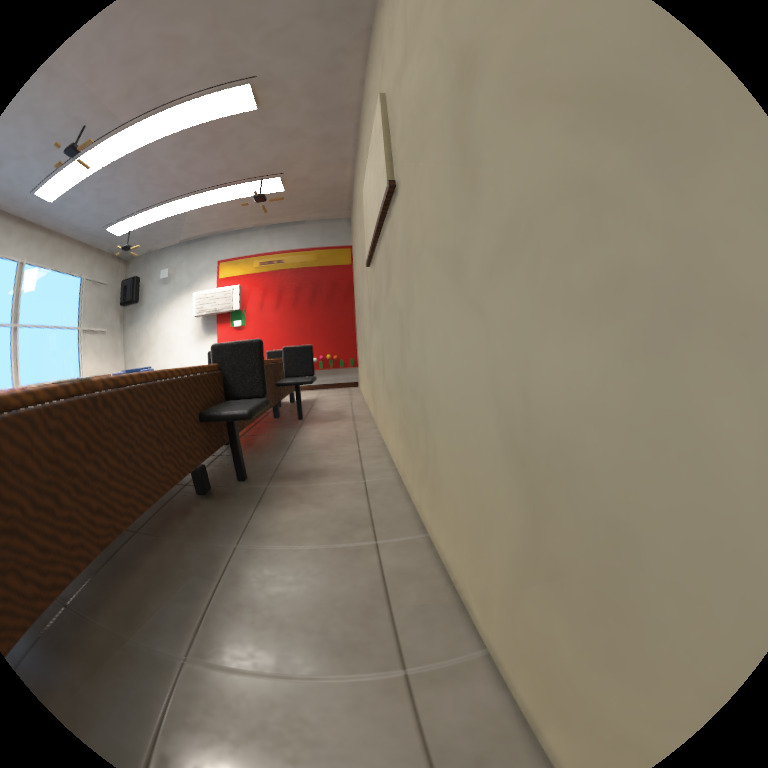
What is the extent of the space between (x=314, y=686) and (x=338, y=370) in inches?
233.68

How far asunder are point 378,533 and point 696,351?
1195 millimetres

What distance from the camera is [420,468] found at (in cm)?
115.0

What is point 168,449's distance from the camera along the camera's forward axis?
990mm

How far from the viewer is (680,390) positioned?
0.492 ft

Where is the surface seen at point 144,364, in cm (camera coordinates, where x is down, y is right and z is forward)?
(-50.2, -616.4, 541.7)

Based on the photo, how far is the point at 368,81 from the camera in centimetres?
163.4

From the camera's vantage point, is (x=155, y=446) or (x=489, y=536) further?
(x=155, y=446)

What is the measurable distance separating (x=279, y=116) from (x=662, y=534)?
14.777ft

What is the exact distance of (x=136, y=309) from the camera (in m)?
5.213

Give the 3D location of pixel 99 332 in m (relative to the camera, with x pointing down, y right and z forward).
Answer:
(-1.247, -6.888, 4.257)

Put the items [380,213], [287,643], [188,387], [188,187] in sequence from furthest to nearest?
[188,187], [380,213], [188,387], [287,643]

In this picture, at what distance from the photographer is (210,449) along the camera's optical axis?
4.645 feet

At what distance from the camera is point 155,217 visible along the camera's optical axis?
3.676 metres

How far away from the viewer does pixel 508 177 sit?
1.157 feet

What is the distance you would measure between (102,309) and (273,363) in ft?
19.558

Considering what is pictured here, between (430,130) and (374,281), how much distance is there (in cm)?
165.0

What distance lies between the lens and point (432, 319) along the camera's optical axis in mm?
861

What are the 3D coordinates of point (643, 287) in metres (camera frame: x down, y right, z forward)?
(-0.093, 0.251, 0.179)

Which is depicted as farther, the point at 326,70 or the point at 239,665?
the point at 326,70

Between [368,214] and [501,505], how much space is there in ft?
7.369

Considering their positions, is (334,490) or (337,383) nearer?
(334,490)

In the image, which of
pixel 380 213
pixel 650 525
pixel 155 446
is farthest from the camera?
pixel 380 213
